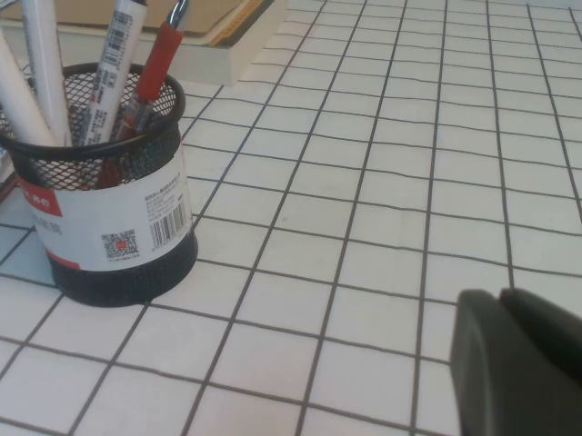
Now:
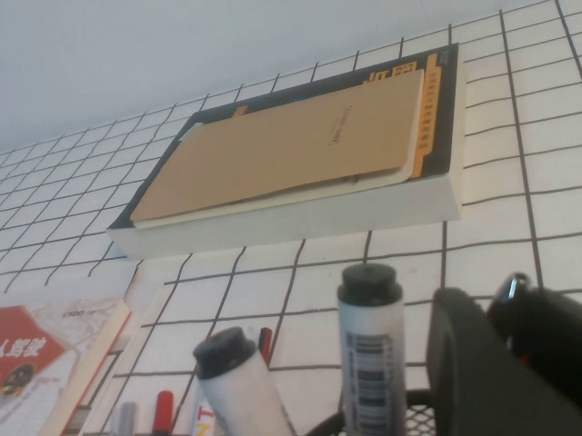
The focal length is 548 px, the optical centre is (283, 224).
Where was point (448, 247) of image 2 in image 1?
[216, 97]
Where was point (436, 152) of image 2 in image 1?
[230, 37]
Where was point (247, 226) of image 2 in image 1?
[87, 47]
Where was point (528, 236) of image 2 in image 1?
[263, 103]
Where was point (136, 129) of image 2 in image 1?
out of view
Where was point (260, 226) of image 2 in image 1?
[97, 50]
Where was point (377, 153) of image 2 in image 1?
[193, 23]
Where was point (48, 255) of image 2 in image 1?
out of view
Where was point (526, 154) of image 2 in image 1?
[290, 66]
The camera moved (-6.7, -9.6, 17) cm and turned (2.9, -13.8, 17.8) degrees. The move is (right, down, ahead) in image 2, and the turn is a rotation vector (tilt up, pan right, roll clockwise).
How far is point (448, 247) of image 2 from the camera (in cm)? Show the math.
Same point in image 1: (216, 97)
Lens distortion: small
Without the rotation = (216, 97) rotated by (-2.9, 13.8, -17.8) degrees = (316, 132)
Shift in x = 316 - 448 = -132 px
Pixels from centre = 316 - 283 = 33 px
Depth = (focal length · move right - pixels from centre · move ahead) / shift = (548 · (-6.7) - 33 · 17) / (-132) = (-3671.6 - 561) / (-132) = -4232.6 / (-132) = 32.1 cm
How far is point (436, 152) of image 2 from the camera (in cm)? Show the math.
Same point in image 1: (230, 37)
Lens distortion: small
Without the rotation = (230, 37) rotated by (-2.9, 13.8, -17.8) degrees = (311, 73)
Shift in x = 311 - 436 = -125 px
Pixels from centre = 311 - 283 = 28 px
Depth = (focal length · move right - pixels from centre · move ahead) / shift = (548 · (-6.7) - 28 · 17) / (-125) = (-3671.6 - 476) / (-125) = -4147.6 / (-125) = 33.2 cm
